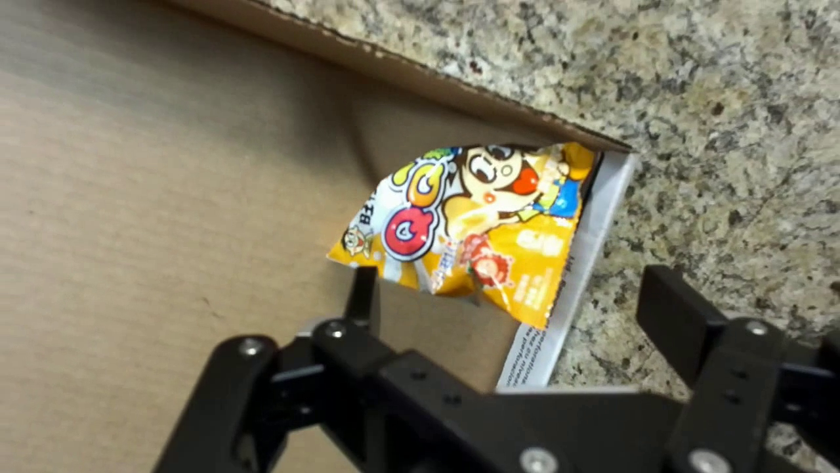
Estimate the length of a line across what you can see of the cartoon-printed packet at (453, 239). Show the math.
Physical size ≈ 6.1 cm
Opposite edges: (436, 294), (483, 145)
Size in the image = sqrt((483 - 436)^2 + (294 - 145)^2) = 156 px
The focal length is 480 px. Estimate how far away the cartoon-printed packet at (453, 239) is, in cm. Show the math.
Distance from the camera = focal length * physical size / size in the image = 480 * 6.1 / 156 = 18.8 cm
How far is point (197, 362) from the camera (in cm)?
22.7
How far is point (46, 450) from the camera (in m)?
0.226
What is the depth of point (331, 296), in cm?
23.1
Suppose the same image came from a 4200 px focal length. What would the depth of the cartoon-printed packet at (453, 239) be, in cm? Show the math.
Distance from the camera = focal length * physical size / size in the image = 4200 * 6.1 / 156 = 164.2 cm
